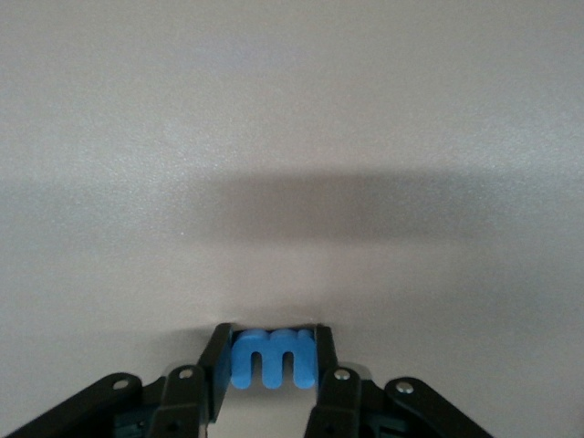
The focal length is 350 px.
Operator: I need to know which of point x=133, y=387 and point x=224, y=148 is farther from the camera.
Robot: Point x=224, y=148
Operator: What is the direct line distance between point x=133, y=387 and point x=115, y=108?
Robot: 109 mm
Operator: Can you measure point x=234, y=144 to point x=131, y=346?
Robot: 101 mm
